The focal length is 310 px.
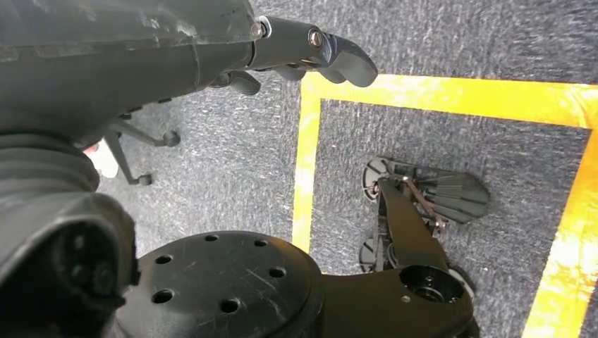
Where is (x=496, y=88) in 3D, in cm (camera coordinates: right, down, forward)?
(30.7, -12.9, 46.9)

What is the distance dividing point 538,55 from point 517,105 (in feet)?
0.24

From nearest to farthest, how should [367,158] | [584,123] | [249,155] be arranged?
[584,123], [367,158], [249,155]

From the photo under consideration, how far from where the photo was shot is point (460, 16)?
1.579ft

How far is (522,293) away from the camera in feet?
1.63

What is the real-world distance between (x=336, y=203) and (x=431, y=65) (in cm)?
35.4

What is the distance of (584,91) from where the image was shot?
412 millimetres

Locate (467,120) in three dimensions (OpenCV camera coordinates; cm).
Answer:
(27.9, -8.3, 50.0)

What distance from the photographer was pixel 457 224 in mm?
538

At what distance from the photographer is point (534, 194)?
18.21 inches

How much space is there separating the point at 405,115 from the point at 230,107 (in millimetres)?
522

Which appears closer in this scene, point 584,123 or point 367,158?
point 584,123

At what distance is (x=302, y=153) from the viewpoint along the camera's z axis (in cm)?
75.8

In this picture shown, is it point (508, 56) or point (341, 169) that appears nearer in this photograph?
point (508, 56)

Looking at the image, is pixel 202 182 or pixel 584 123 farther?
pixel 202 182

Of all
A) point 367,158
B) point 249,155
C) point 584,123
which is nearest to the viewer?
point 584,123

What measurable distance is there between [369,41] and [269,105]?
31.2 cm

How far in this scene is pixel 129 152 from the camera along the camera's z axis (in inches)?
54.37

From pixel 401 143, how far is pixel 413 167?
0.05 meters

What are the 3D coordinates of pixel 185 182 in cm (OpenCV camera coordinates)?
(-42.2, 4.3, 114.0)

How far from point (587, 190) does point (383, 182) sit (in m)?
0.28

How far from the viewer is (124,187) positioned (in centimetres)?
150.2

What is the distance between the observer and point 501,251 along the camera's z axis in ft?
1.65
